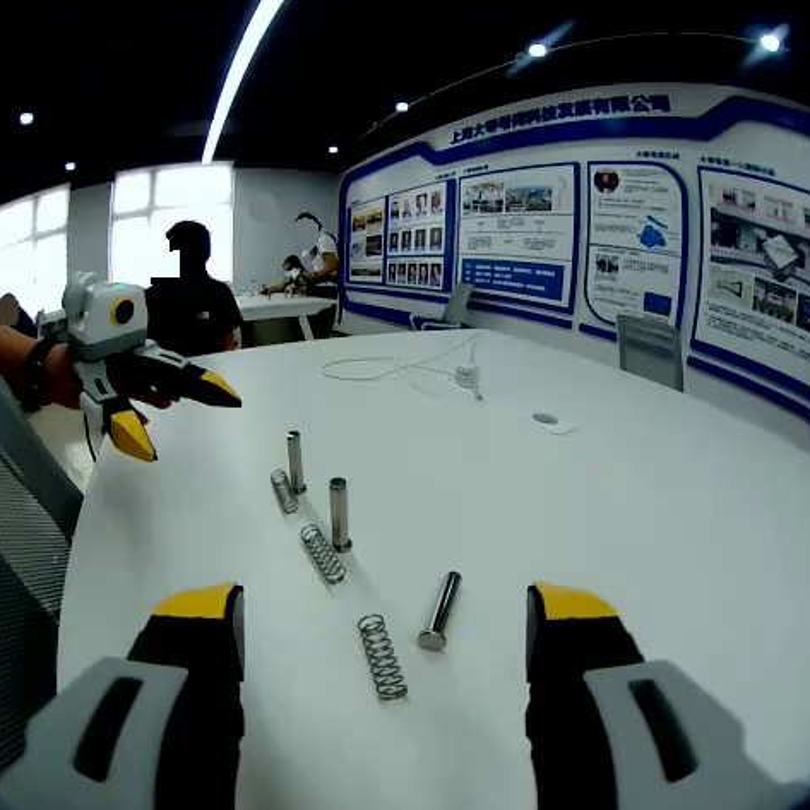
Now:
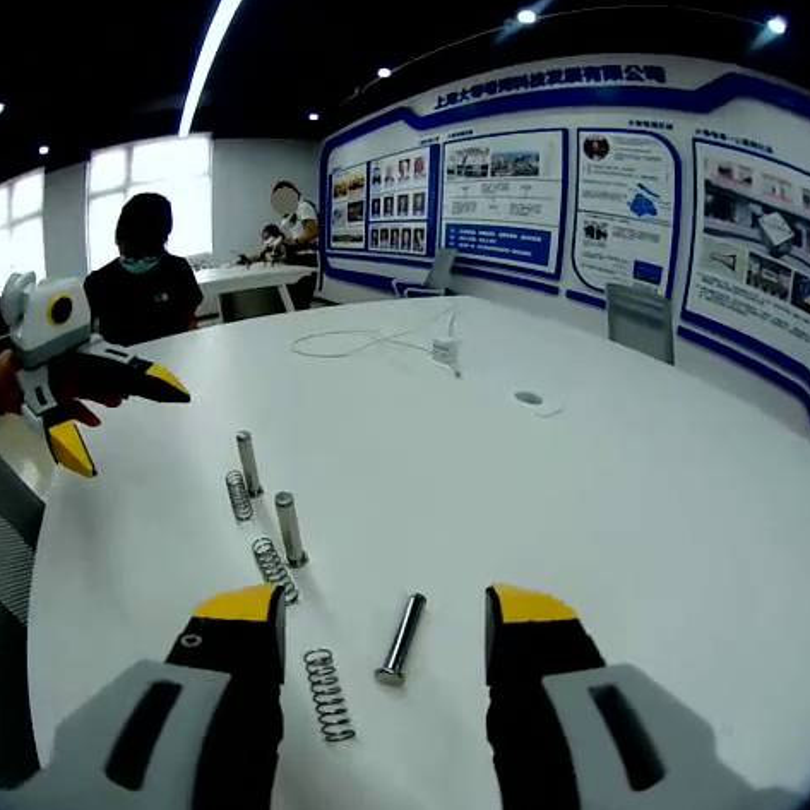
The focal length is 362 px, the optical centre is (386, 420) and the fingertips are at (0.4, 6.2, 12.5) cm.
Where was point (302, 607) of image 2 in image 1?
[348, 584]
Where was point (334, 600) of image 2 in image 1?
[376, 578]
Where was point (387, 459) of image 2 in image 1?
[419, 466]
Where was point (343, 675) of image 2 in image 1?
[392, 640]
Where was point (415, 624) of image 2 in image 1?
[452, 597]
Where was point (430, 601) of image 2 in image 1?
[463, 579]
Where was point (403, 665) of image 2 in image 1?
[444, 630]
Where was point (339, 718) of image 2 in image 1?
[392, 678]
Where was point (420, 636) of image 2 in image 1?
[456, 607]
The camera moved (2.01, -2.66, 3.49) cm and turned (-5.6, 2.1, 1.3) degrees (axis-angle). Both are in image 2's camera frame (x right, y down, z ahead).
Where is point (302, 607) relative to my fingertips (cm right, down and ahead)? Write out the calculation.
Match in image 1: (348, 584)
Lens distortion: too large to triangulate
Estimated depth ~ 19.7 cm
Right of the camera ~ -5.2 cm
Down from the camera ~ 11.4 cm
From the fingertips = (right, down, depth) - fingertips = (-5.2, 11.4, 19.7) - (0.4, 6.2, 12.5) = (-5.6, 5.2, 7.2) cm
Between the fingers? no
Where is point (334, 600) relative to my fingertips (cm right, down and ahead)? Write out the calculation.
Match in image 1: (376, 578)
Lens distortion: too large to triangulate
Estimated depth ~ 20.3 cm
Right of the camera ~ -3.2 cm
Down from the camera ~ 11.1 cm
From the fingertips = (right, down, depth) - fingertips = (-3.2, 11.1, 20.3) - (0.4, 6.2, 12.5) = (-3.6, 4.9, 7.8) cm
Between the fingers? no
